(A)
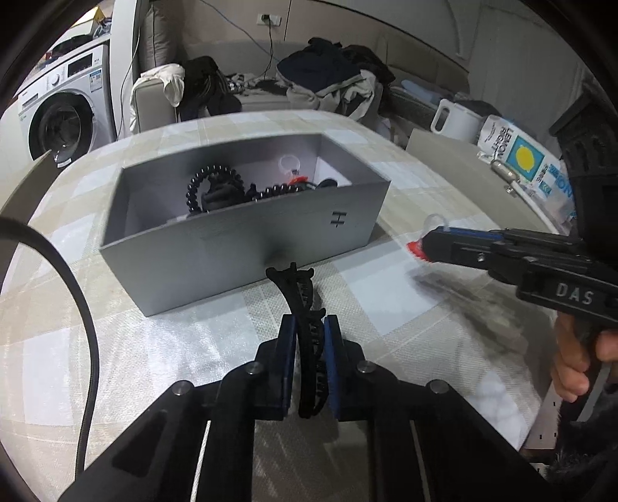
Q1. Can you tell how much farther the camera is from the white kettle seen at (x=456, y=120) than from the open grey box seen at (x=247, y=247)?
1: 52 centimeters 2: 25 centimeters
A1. 1: 52 centimeters

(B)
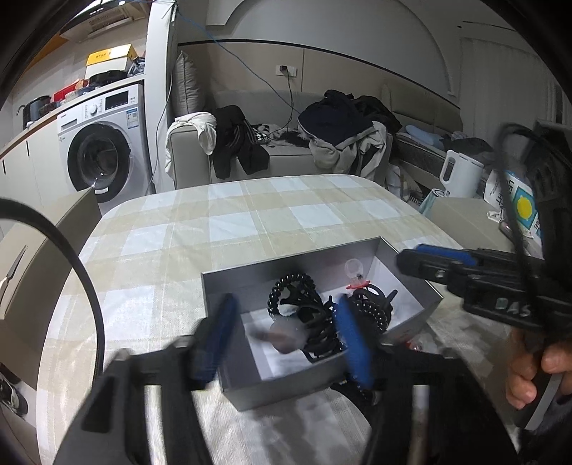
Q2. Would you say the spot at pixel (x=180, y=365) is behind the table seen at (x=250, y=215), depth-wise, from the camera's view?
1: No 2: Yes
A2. 1: No

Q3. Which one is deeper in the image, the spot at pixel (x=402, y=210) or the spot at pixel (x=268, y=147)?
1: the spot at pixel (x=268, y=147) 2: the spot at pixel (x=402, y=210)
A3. 1: the spot at pixel (x=268, y=147)

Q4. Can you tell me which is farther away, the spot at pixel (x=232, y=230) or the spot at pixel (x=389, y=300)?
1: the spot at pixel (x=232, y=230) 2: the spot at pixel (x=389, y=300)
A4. 1: the spot at pixel (x=232, y=230)

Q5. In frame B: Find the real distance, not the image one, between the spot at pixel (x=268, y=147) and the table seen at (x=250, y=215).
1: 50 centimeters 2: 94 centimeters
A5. 2: 94 centimeters

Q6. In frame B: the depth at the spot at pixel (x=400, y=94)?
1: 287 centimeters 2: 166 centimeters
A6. 2: 166 centimeters

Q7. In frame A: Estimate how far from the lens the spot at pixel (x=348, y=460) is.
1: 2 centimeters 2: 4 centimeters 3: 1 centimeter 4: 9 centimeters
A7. 4: 9 centimeters

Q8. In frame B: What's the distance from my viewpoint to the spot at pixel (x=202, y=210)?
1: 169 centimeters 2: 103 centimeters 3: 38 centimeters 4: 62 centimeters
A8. 3: 38 centimeters

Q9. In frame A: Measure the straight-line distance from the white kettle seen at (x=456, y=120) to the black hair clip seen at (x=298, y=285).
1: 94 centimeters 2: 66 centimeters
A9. 1: 94 centimeters

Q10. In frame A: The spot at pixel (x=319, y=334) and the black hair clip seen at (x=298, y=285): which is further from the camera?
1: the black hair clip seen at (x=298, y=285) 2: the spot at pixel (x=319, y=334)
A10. 1: the black hair clip seen at (x=298, y=285)

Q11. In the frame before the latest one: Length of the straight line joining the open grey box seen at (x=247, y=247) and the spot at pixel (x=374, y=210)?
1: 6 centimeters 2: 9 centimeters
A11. 2: 9 centimeters

